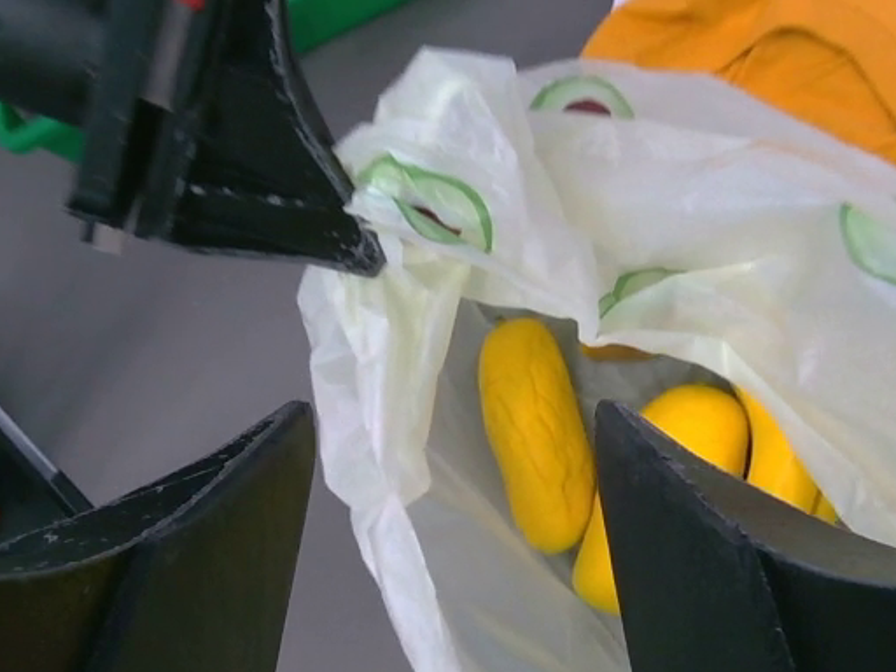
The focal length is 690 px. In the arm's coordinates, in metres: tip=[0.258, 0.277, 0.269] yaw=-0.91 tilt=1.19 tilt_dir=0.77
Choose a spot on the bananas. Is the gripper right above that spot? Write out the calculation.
Bananas: pixel (534, 431)
Going straight down, the gripper lands at: (563, 485)
Error right in the picture ≈ -0.013 m
Error up in the picture ≈ 0.026 m
Picture right, in the arm's axes = (cos(yaw), sin(yaw)) = (cos(-0.91), sin(-0.91)) = (0.614, -0.790)
Picture up, in the arm's axes = (-sin(yaw), cos(yaw)) = (0.790, 0.614)
Move = error right * picture right + error up * picture up = -0.013 * (0.614, -0.790) + 0.026 * (0.790, 0.614) = (0.013, 0.026) m
Target = tip + move = (0.258, 0.277) + (0.013, 0.026) = (0.271, 0.303) m
Distance to move = sqrt(0.013^2 + 0.026^2) = 0.029 m
Lined up (within 0.02 m)? 0.029 >= 0.02, so no
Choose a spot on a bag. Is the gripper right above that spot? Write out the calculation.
Bag: pixel (751, 284)
Going straight down, the gripper lands at: (563, 485)
Error right in the picture ≈ 0.076 m
Error up in the picture ≈ 0.052 m
Picture right, in the arm's axes = (cos(yaw), sin(yaw)) = (cos(-0.91), sin(-0.91)) = (0.614, -0.790)
Picture up, in the arm's axes = (-sin(yaw), cos(yaw)) = (0.790, 0.614)
Move = error right * picture right + error up * picture up = 0.076 * (0.614, -0.790) + 0.052 * (0.790, 0.614) = (0.088, -0.028) m
Target = tip + move = (0.258, 0.277) + (0.088, -0.028) = (0.346, 0.249) m
Distance to move = sqrt(0.088^2 + (-0.028)^2) = 0.092 m
Lined up (within 0.02 m)? 0.092 >= 0.02, so no
